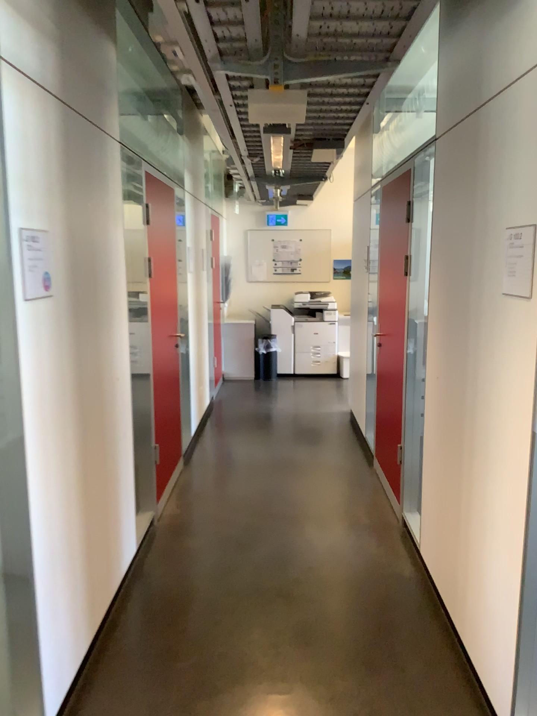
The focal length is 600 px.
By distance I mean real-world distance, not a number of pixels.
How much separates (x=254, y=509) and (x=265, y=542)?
0.47 meters

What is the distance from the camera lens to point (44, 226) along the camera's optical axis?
190 cm

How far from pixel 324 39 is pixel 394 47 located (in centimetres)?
24

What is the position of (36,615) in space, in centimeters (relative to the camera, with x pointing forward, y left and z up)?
(187, 72, -83)

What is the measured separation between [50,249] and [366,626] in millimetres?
2031

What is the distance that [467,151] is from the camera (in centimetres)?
232

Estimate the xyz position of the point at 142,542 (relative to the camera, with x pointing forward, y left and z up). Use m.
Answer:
(3.34, 0.70, -1.07)

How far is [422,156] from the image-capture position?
3014mm

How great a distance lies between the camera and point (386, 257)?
3625 millimetres

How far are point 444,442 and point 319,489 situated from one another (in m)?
1.66

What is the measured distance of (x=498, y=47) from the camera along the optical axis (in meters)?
1.95

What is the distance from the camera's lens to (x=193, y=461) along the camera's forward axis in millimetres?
4777

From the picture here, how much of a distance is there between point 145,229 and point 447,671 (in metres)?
2.63

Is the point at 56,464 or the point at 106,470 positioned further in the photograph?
the point at 106,470

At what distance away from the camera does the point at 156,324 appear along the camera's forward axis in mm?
3504

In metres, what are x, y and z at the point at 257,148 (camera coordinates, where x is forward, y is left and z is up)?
(3.78, 0.06, 1.28)

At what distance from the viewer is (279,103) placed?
2.67 m

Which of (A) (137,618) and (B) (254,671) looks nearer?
(B) (254,671)

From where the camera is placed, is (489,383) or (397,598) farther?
(397,598)

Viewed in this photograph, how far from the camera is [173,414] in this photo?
12.2 feet

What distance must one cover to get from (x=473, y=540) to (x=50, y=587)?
1.52 m

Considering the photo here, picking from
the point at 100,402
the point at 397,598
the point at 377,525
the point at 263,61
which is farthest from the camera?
the point at 377,525

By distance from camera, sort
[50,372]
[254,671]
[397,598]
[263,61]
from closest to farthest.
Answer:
[50,372] → [263,61] → [254,671] → [397,598]
